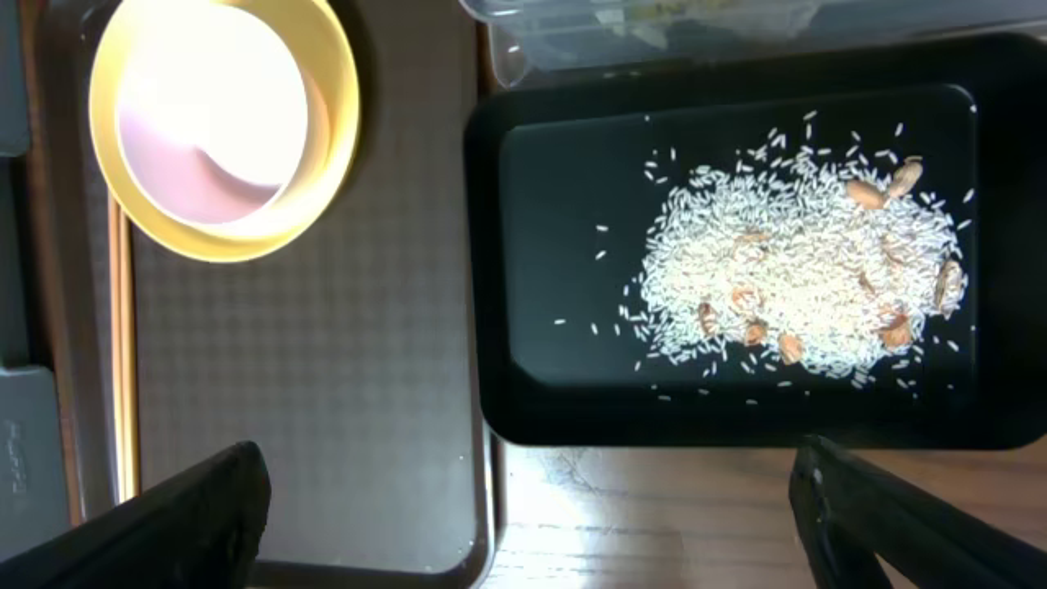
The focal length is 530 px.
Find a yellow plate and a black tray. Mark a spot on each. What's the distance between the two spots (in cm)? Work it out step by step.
Yellow plate: at (213, 246), depth ≈ 33.5 cm
Black tray: at (561, 141), depth ≈ 30.4 cm
Difference across the image ≈ 22.6 cm
Depth difference = 33.5 - 30.4 = 3.1 cm
Total distance = √(difference across the image² + depth difference²) = √(22.6² + 3.1²) = 22.8 cm
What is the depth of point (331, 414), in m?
0.345
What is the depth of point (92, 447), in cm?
38.0
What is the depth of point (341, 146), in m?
0.315
